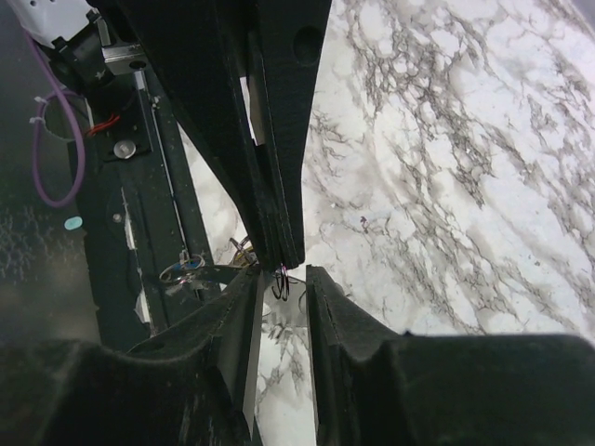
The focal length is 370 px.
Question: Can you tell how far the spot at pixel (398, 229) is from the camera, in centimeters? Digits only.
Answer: 49.8

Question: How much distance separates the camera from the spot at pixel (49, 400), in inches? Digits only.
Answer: 1.2

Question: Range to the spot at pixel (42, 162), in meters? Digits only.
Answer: 0.506

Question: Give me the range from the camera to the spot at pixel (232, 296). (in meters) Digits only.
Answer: 0.104

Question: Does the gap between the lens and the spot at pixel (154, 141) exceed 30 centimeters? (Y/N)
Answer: Y

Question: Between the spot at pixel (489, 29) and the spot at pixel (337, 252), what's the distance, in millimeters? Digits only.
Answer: 471

